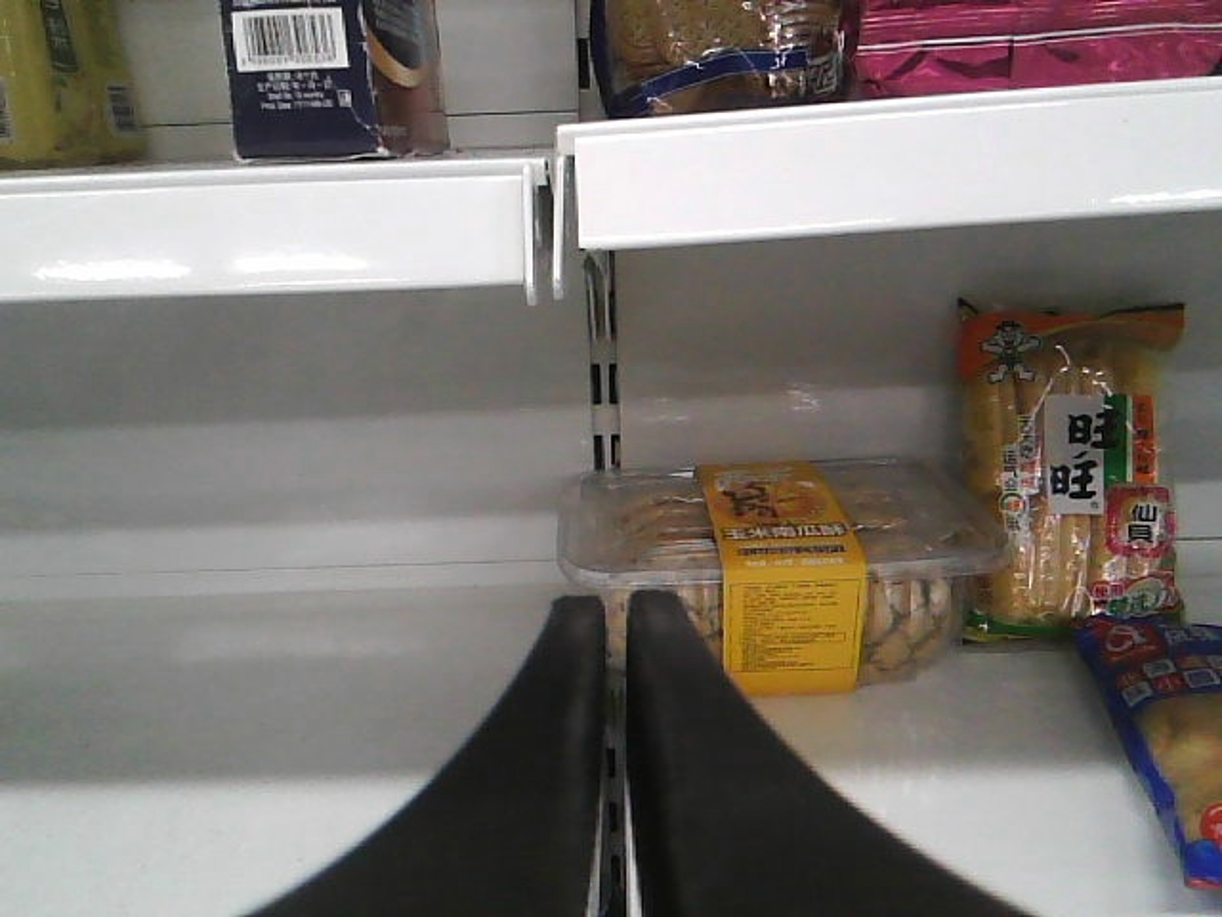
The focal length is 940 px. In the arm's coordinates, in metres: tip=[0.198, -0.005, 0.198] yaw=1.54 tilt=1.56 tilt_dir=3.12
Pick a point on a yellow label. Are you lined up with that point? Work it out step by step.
Yellow label: at (774, 574)
Spot straight below the gripper: below the picture
Offset right in the picture ≈ 0.076 m
Offset up in the picture ≈ 0.314 m
Picture right, in the arm's axes = (cos(yaw), sin(yaw)) = (cos(1.54), sin(1.54)) = (0.031, 1.000)
Picture up, in the arm's axes = (-sin(yaw), cos(yaw)) = (-1.000, 0.031)
Move = offset right * picture right + offset up * picture up = 0.076 * (0.031, 1.000) + 0.314 * (-1.000, 0.031) = (-0.312, 0.086) m
Target = tip + move = (0.198, -0.005) + (-0.312, 0.086) = (-0.114, 0.081) m
Distance to move = sqrt((-0.312)^2 + 0.086^2) = 0.324 m
Lined up (within 0.02 m)? 0.324 >= 0.02, so no
